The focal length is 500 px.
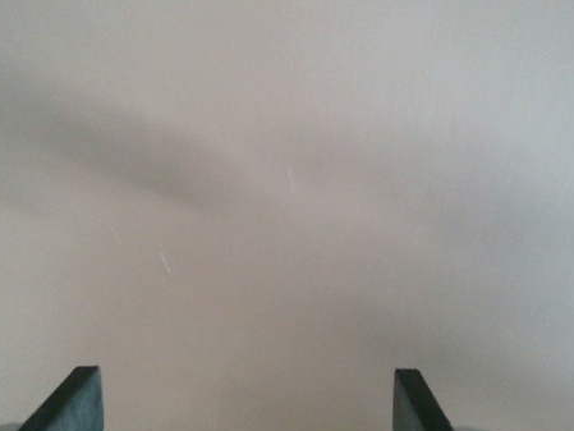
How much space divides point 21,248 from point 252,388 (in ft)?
0.59

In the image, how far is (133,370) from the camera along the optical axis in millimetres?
339

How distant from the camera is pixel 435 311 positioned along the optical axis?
34.6cm

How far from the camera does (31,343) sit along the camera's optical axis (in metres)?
0.32

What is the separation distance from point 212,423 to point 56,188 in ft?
0.67

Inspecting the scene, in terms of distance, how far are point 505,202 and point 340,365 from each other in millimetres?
158

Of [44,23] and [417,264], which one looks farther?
[417,264]

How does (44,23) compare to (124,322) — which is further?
(124,322)

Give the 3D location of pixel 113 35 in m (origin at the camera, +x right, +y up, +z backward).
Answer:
(-0.092, 0.095, -0.257)

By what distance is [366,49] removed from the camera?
0.896ft

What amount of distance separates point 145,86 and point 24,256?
0.13 meters

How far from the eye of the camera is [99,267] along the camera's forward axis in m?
0.31

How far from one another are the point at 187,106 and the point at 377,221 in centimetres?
13.6

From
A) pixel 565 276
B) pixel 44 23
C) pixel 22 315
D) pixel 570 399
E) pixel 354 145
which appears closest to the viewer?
pixel 44 23

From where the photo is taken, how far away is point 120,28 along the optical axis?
0.26m

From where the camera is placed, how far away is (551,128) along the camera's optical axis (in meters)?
0.30

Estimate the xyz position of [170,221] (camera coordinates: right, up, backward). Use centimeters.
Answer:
(-7.1, -0.4, -30.0)

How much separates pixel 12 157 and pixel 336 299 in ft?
0.71

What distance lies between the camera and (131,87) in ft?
0.88

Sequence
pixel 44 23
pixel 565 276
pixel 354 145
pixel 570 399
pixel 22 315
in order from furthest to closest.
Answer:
1. pixel 570 399
2. pixel 565 276
3. pixel 22 315
4. pixel 354 145
5. pixel 44 23

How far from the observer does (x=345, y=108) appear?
28.5 cm

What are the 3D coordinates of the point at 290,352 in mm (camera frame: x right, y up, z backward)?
(3, -95, -346)

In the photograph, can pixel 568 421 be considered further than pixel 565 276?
Yes
